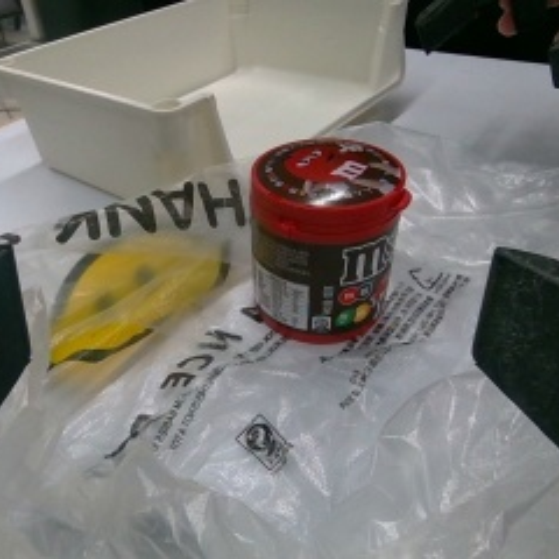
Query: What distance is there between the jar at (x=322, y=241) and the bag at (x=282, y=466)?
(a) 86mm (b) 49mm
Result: (a) 86mm
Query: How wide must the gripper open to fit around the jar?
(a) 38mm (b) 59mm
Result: (b) 59mm
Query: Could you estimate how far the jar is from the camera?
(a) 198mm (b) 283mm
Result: (a) 198mm
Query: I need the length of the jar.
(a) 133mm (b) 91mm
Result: (b) 91mm
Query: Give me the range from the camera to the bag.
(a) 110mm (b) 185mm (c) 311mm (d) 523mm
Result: (b) 185mm
